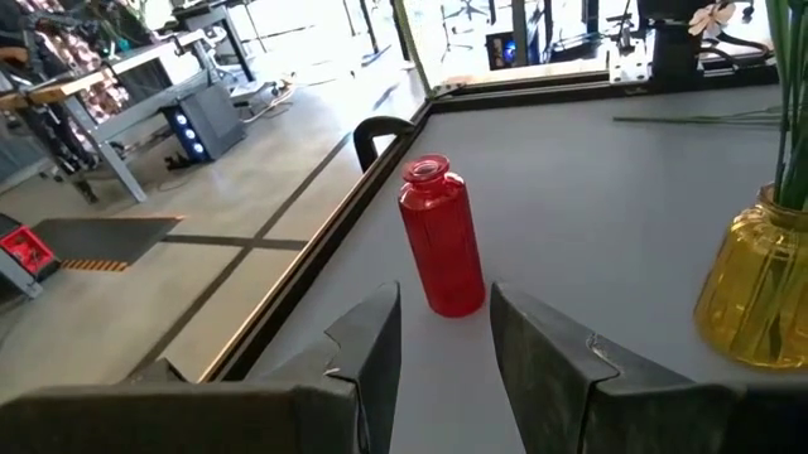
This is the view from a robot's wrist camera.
Should a rope on the yellow vase at (x=750, y=315) be pulled rightwards to centre it in the frame? Answer: no
When the red vase at (x=433, y=196) is pulled away from the yellow vase at (x=750, y=315), which side of the red vase at (x=433, y=196) goes last, left or right? Answer: right
